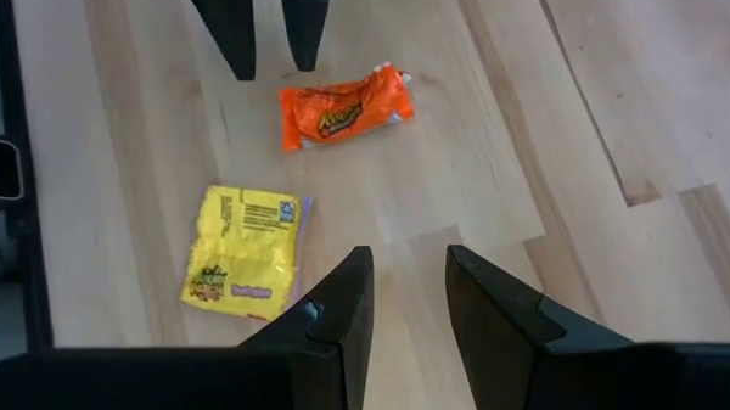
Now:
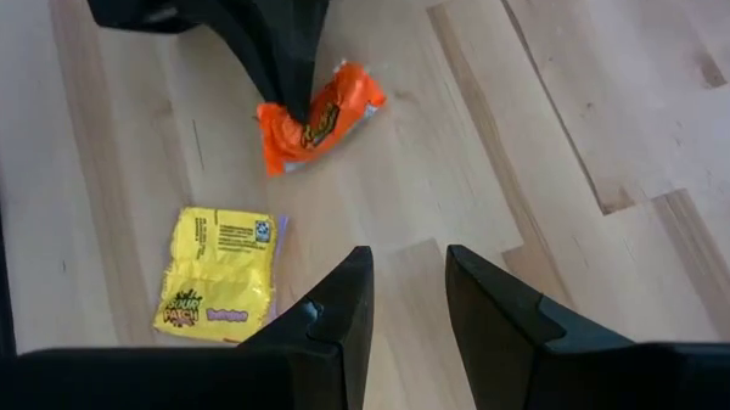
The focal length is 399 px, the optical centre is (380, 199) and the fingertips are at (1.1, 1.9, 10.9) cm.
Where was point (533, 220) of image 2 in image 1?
[556, 211]
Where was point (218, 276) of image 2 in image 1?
[242, 254]
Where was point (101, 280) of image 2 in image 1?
[131, 254]
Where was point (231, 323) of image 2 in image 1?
[255, 299]
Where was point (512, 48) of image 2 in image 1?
[543, 35]
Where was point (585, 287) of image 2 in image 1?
[606, 277]
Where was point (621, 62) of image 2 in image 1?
[654, 53]
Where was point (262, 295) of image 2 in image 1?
[285, 273]
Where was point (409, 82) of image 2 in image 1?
[436, 68]
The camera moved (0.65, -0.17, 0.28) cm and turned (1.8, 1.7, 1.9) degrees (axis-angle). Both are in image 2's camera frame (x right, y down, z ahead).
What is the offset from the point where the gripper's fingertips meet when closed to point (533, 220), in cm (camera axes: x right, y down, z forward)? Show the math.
Match in image 1: (556, 211)
Lens distortion: small
Corrected for the turn = (556, 211) rotated by (-1.8, -1.7, -1.9) degrees = (543, 218)
Disparity in x = 543 - 533 = 10 px
Pixels from centre = 543 - 380 = 163 px
Depth = (focal length * move right - pixels from centre * move ahead) / disparity = (399 * 0.65 - 163 * 0.28) / 10 = (259.35 - 45.64) / 10 = 213.71 / 10 = 21.4 cm
Right of the camera = (x - centre x) * depth / focal length = (533 - 380) * 21.4 / 399 = 8.2 cm
Down from the camera = (y - centre y) * depth / focal length = (220 - 199) * 21.4 / 399 = 1.1 cm
Offset = (right, down, depth) - fingertips = (8.2, 1.1, 21.4) - (1.1, 1.9, 10.9) = (7.1, -0.8, 10.5) cm
Between the fingers? no
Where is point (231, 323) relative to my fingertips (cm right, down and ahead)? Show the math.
Match in image 1: (255, 299)
Lens distortion: small
Corrected for the turn = (255, 299) rotated by (-1.8, -1.7, -1.9) degrees = (244, 318)
Disparity in x = 244 - 231 = 13 px
Pixels from centre = 244 - 380 = -136 px
Depth = (focal length * move right - pixels from centre * move ahead) / disparity = (399 * 0.65 - (-136) * 0.28) / 13 = (259.35 - (-38.08)) / 13 = 297.43 / 13 = 22.9 cm
Right of the camera = (x - centre x) * depth / focal length = (231 - 380) * 22.9 / 399 = -8.6 cm
Down from the camera = (y - centre y) * depth / focal length = (323 - 199) * 22.9 / 399 = 7.1 cm
Offset = (right, down, depth) - fingertips = (-8.6, 7.1, 22.9) - (1.1, 1.9, 10.9) = (-9.7, 5.2, 12.0) cm
Between the fingers? no
